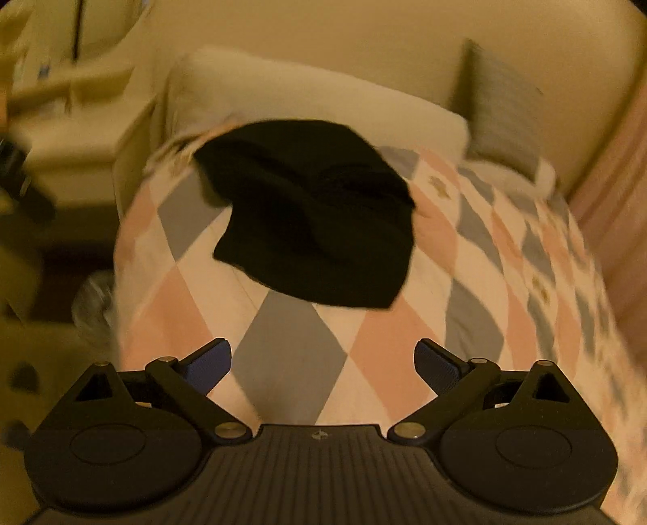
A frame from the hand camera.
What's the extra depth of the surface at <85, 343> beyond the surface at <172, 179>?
27.8 cm.

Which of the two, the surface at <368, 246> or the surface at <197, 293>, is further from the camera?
The surface at <368, 246>.

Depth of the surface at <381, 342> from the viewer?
37.9 cm.

